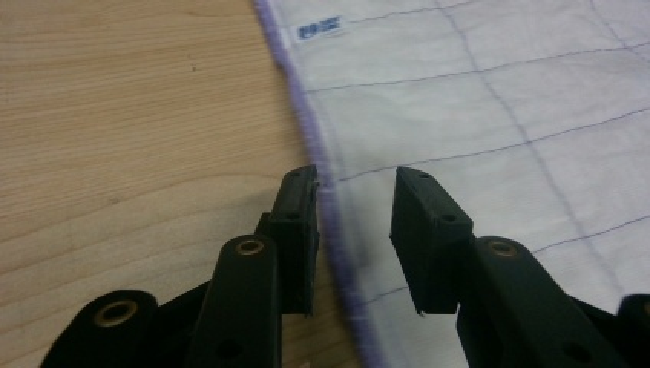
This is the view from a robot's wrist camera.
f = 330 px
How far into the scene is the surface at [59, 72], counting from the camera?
about 14.7 centimeters
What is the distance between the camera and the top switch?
no top switch visible
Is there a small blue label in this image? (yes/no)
yes
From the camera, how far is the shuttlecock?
not in this picture
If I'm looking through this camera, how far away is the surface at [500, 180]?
about 14.0 centimeters
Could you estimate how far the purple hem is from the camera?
about 14.7 centimeters
